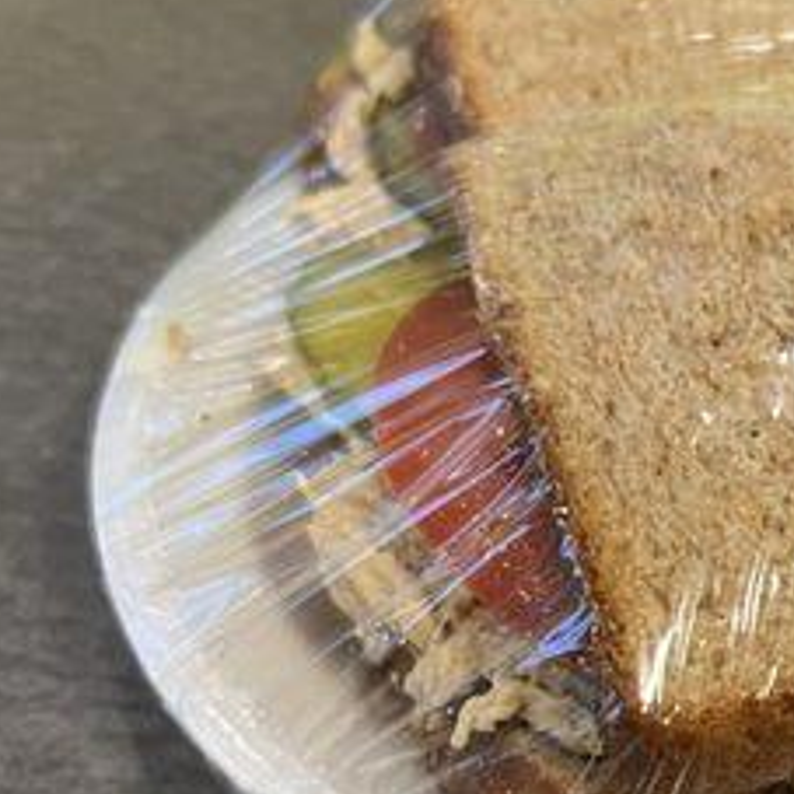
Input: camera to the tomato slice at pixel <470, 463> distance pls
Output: 34.8 centimetres
